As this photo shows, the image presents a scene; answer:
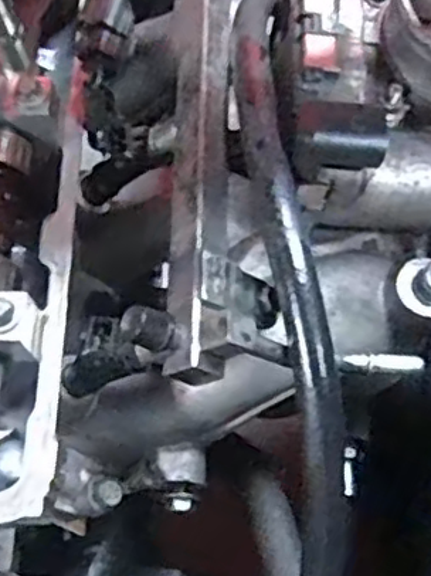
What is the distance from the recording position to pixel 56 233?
0.311 metres

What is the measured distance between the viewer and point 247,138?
30.9 cm

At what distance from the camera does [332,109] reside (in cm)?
30.3

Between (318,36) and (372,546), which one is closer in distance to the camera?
(318,36)

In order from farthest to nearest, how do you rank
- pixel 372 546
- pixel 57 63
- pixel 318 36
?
pixel 372 546 > pixel 57 63 > pixel 318 36

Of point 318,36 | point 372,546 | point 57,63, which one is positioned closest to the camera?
point 318,36

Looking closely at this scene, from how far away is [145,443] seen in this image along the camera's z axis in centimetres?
33.9

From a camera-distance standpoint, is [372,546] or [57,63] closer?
[57,63]

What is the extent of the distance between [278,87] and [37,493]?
0.579 ft

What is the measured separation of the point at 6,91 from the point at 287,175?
0.365 ft

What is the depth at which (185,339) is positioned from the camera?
0.275 m

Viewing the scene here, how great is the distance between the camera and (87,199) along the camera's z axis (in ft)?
1.211

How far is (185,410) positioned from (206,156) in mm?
104

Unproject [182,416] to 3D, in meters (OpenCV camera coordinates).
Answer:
(-0.014, 0.054, 0.332)

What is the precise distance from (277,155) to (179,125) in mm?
48

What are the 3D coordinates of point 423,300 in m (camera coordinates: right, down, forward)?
(0.084, 0.005, 0.334)

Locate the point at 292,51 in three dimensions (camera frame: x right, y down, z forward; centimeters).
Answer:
(2.9, -9.1, 31.9)

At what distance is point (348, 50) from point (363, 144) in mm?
47

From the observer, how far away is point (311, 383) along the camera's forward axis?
0.282 metres

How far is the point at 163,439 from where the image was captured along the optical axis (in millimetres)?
338

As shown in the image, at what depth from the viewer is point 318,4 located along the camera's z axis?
12.80 inches

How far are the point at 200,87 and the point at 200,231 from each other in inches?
2.57
